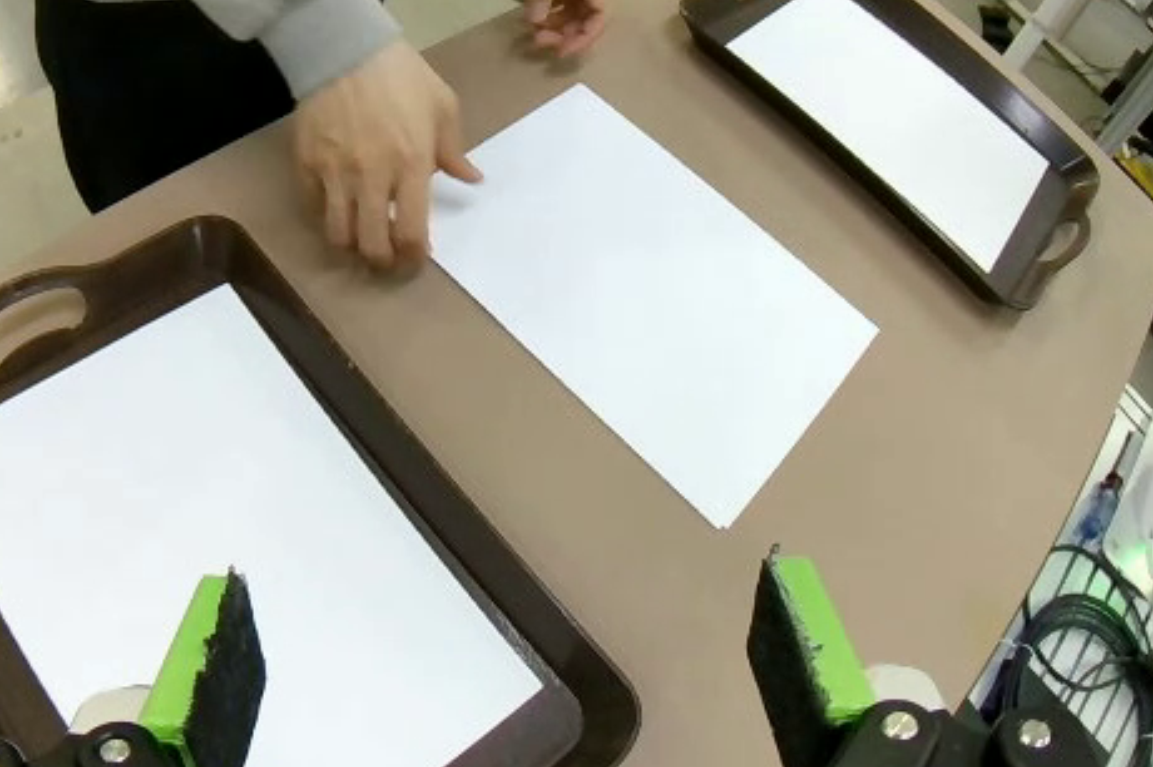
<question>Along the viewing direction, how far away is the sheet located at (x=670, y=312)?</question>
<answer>I'd estimate 58.9 centimetres.</answer>
